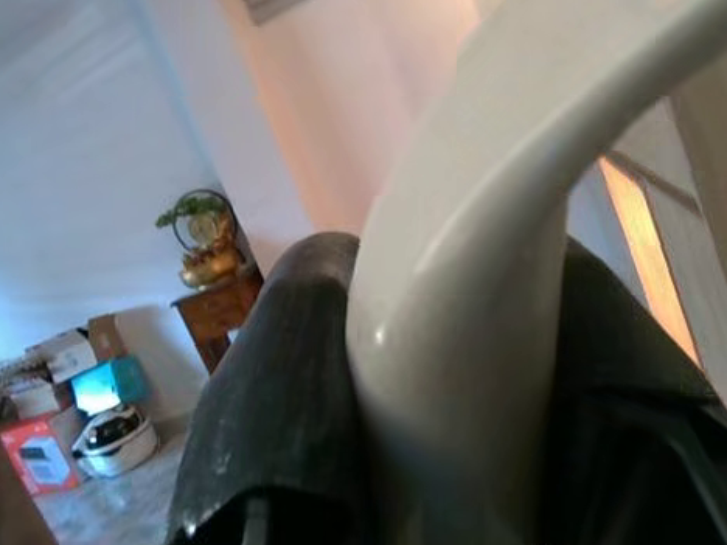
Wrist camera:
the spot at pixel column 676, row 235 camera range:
37 in
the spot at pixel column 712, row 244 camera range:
25 in
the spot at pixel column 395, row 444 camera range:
2 in
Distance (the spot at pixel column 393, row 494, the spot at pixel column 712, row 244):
26 in
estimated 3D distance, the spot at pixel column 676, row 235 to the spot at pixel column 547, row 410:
38 in
